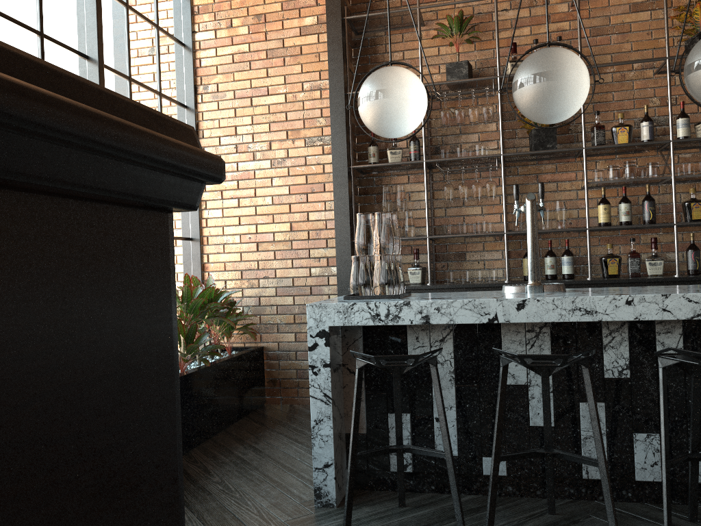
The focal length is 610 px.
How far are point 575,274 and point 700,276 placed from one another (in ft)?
2.88

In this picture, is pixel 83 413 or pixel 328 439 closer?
pixel 83 413

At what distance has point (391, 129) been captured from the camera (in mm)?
2876

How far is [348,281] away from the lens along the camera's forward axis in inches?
182

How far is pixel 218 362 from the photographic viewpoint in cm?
402

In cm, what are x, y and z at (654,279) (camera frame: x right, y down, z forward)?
(202, 11, 404)

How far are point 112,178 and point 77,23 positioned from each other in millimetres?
3930

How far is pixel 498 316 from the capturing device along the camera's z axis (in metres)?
2.50

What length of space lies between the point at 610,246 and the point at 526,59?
6.98ft

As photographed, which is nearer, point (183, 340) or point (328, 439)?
point (328, 439)

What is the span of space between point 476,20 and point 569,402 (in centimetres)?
334

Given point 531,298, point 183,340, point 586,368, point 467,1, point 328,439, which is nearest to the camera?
point 586,368

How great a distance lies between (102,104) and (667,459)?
232 cm

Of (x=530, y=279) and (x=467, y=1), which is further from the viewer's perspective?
(x=467, y=1)

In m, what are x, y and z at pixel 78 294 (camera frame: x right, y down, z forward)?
(-0.14, 0.02, 0.31)

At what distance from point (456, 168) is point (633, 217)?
137cm

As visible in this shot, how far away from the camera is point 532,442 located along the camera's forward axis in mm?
2669

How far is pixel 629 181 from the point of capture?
4.23 meters

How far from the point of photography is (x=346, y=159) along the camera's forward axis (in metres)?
4.64

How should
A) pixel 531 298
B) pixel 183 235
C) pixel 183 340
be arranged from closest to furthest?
1. pixel 531 298
2. pixel 183 340
3. pixel 183 235

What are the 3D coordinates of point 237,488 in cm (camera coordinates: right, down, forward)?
(-55, 110, 295)

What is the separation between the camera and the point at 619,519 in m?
2.43

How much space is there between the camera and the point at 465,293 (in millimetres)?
3046
